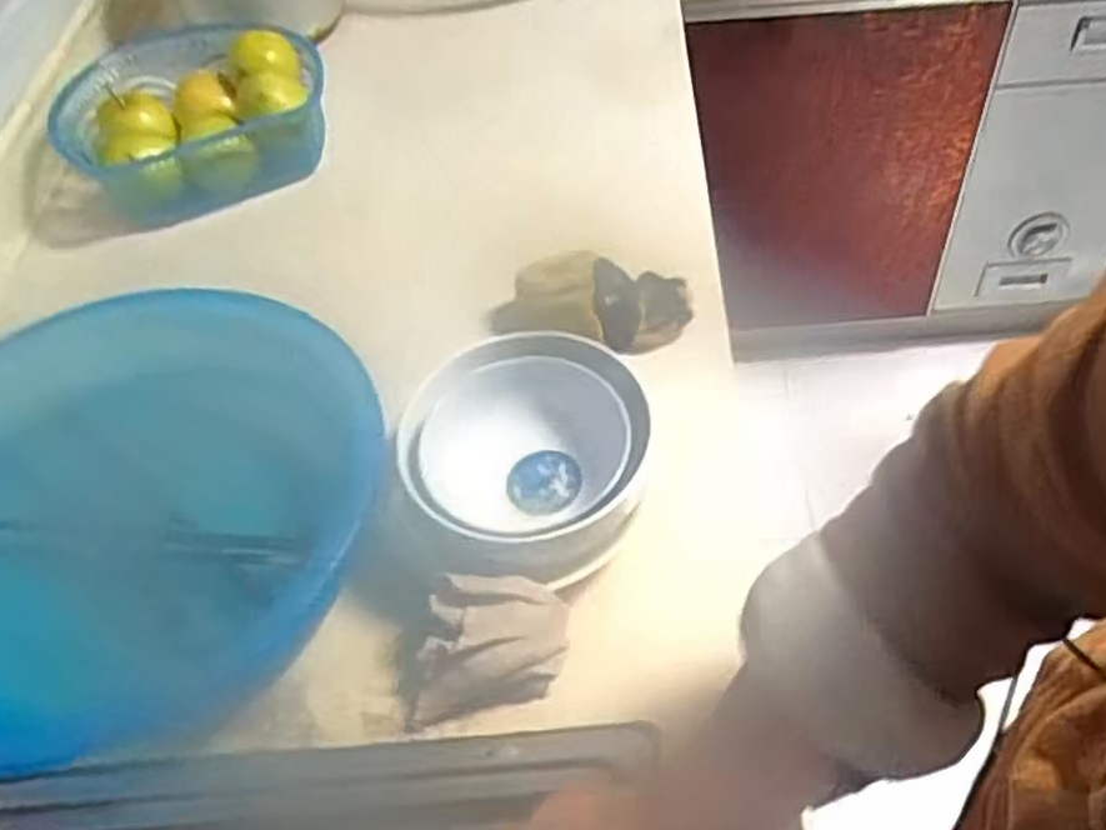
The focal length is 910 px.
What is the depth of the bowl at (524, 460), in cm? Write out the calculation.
Edges: (395, 460), (647, 460)
Real span ≈ 15.5 cm
Span in the image = 647 - 395 = 252 px
Distance from the camera = focal length × real span / span in the image = 910 × 15.5 / 252 = 56.0 cm
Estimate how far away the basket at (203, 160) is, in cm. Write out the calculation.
Edges: (51, 150), (324, 65)
Real span ≈ 25.7 cm
Span in the image = √((324 - 51)² + (150 - 65)²) = 286 px
Distance from the camera = focal length × real span / span in the image = 910 × 25.7 / 286 = 81.8 cm
